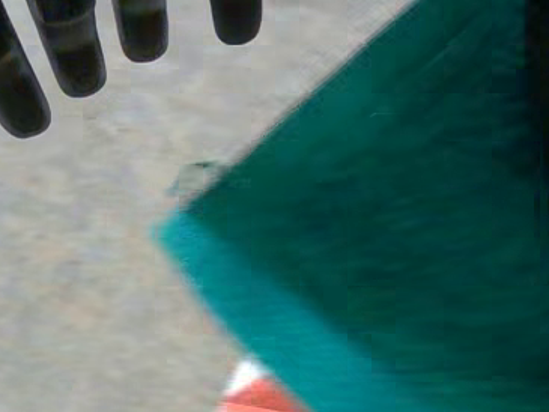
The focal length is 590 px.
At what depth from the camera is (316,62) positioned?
560 mm

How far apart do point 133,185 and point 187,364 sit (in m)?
0.165

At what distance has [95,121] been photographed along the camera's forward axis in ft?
1.661

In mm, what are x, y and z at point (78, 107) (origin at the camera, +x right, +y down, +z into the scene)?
(-165, -83, 503)

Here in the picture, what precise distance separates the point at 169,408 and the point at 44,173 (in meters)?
0.230

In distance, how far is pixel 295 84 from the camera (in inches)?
21.81

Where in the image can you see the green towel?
(448, 351)

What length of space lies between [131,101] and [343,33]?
206 mm

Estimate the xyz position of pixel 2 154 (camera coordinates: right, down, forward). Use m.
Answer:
(-0.225, -0.043, 0.485)

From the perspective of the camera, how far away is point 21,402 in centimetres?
47.7

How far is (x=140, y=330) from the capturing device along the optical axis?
1.658 feet

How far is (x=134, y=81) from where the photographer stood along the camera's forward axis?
0.516 metres

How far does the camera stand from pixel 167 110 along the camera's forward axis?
52.2 centimetres

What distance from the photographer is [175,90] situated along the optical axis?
52.5 cm
